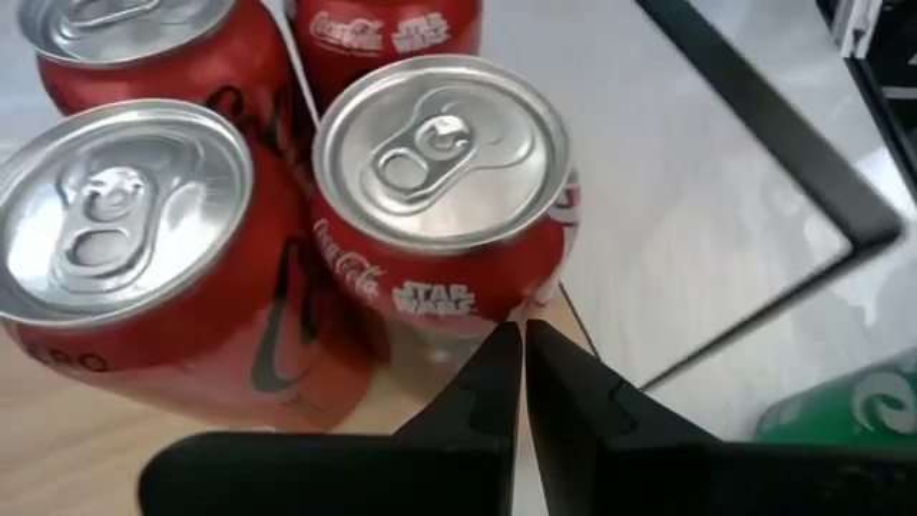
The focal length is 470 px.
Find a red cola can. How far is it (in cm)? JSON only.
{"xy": [174, 301], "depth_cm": 8.1}
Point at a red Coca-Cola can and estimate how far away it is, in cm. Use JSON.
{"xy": [447, 202], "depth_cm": 8.8}
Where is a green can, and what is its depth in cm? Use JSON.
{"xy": [854, 410], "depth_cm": 16.1}
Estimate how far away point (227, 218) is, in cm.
8.6
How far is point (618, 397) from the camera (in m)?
0.067
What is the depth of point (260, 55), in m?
0.120
